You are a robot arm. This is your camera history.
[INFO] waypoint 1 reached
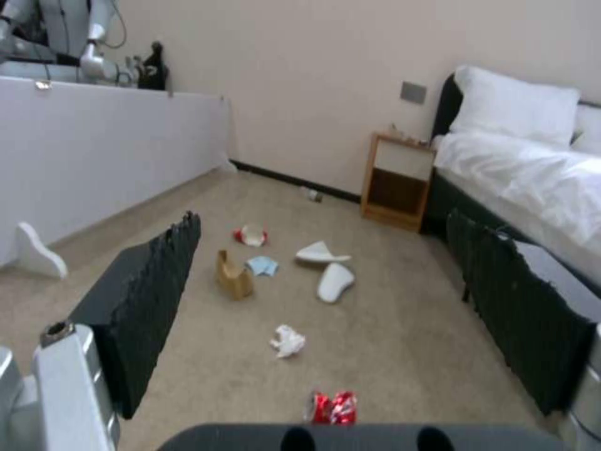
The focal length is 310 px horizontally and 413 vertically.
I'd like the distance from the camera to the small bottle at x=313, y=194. about 2.21 m
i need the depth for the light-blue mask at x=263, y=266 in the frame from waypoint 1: about 1.24 m
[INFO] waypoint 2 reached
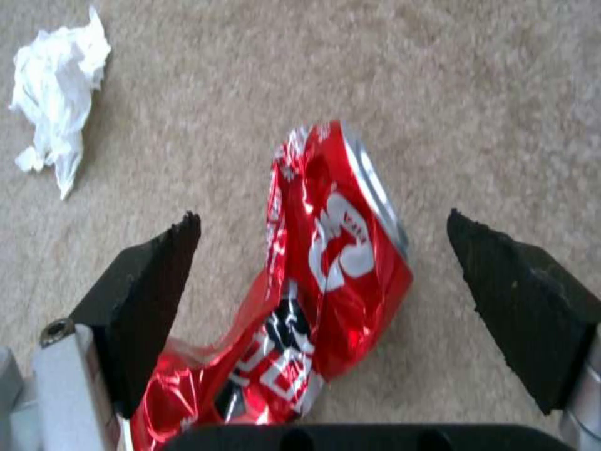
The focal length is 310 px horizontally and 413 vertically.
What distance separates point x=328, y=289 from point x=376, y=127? about 0.08 m
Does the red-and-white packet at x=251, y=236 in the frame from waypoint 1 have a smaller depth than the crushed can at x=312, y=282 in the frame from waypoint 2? no
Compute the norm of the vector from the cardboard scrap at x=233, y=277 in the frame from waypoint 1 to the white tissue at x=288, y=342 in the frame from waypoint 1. about 0.32 m
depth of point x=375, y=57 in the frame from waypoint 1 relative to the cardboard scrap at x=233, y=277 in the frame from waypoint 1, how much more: about 1.09 m
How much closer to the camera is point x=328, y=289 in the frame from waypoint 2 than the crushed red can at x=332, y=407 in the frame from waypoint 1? 0.59 m
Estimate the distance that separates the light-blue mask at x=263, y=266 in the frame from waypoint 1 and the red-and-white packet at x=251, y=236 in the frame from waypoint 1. about 0.21 m
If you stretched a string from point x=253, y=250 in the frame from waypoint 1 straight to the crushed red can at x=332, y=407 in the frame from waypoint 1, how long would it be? about 0.76 m
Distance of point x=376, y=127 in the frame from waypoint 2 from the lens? about 0.16 m
